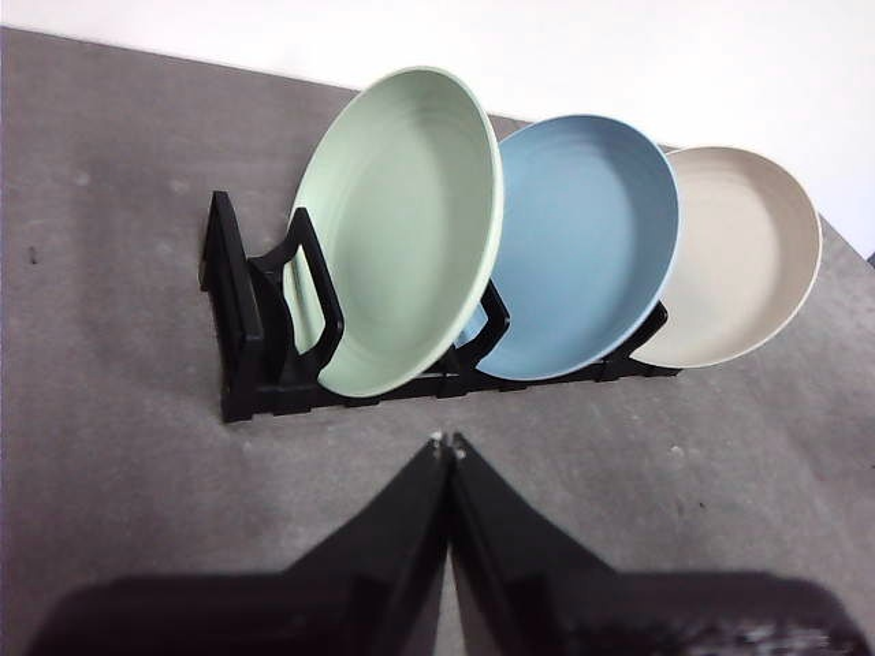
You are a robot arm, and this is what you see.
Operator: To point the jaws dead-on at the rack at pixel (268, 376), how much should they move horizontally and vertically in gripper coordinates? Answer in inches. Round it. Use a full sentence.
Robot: To line the gripper up with the rack at pixel (268, 376) in its own frame, it should move 4 inches to the left and 4 inches down.
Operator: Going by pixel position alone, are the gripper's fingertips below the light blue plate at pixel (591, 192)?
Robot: Yes.
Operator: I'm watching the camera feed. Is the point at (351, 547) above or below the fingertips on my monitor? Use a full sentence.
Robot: The point at (351, 547) appears below the fingertips in the camera image.
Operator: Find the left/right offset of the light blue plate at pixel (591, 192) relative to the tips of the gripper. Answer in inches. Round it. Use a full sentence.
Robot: The off-center distance of the light blue plate from the gripper centerline is 4 inches to the right.
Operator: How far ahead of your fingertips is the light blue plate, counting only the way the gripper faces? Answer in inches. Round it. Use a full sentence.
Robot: Counting only the direction the gripper points, the light blue plate is ahead of the jaw tips by 14 inches.
